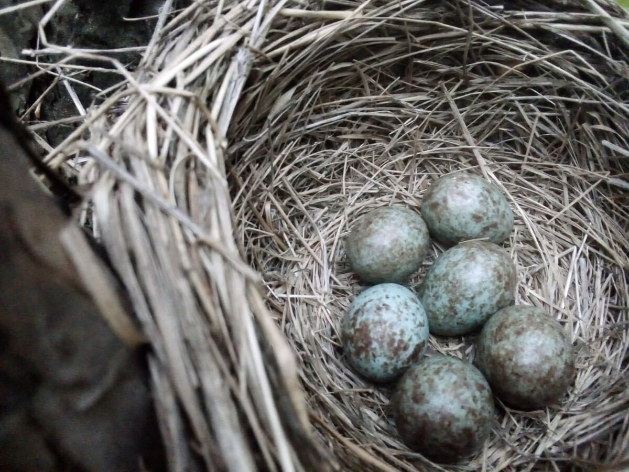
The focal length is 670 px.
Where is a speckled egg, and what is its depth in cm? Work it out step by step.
Location: (443, 408)
Endpoints: (427, 359), (459, 457)
Apparent size = √((459 - 427)² + (457 - 359)²) = 103 px
Real size ≈ 2.2 cm
Distance from the camera = focal length · real size / apparent size = 670 · 2.2 / 103 = 14.3 cm
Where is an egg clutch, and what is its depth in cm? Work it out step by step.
Location: (449, 308)
Endpoints: (426, 190), (479, 447)
Apparent size = √((479 - 426)² + (447 - 190)²) = 262 px
Real size ≈ 6.1 cm
Distance from the camera = focal length · real size / apparent size = 670 · 6.1 / 262 = 15.6 cm
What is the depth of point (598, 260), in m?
0.174
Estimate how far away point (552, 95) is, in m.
0.180
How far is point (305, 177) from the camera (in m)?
0.180
